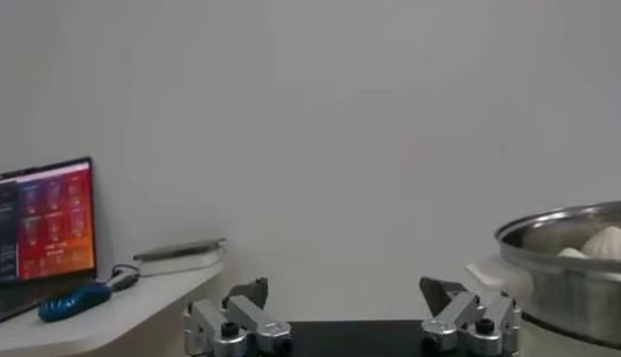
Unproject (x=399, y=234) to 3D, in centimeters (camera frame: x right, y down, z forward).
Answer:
(15.8, 10.0, 67.3)

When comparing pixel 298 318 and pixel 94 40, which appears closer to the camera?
pixel 298 318

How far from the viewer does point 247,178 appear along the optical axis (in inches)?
28.45

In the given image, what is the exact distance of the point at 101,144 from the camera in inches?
30.50

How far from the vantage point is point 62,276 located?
733 millimetres

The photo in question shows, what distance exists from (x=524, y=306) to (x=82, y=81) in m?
0.84

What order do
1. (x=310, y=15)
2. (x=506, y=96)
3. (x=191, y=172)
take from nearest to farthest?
(x=506, y=96), (x=310, y=15), (x=191, y=172)

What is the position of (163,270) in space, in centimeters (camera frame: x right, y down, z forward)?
(-25.7, 16.2, 67.4)

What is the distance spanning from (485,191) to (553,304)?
0.35 meters

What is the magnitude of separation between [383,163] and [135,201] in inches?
19.08

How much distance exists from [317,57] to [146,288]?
0.48 metres

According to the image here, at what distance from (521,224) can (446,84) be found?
0.28 meters

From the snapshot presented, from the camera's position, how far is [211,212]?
0.73 meters

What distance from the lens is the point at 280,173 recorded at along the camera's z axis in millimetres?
711

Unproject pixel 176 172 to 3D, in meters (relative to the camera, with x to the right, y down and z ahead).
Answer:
(-0.257, -0.011, 0.748)

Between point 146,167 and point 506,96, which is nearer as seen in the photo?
point 506,96

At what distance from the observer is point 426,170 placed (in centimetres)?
66.3

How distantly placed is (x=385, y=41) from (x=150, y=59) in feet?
1.46

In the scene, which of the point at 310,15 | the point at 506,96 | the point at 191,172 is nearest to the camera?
the point at 506,96

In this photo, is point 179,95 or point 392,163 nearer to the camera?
point 392,163

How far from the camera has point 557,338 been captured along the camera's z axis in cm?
32.2

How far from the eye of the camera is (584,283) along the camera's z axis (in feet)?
0.97

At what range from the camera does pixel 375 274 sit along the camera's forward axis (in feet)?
2.24
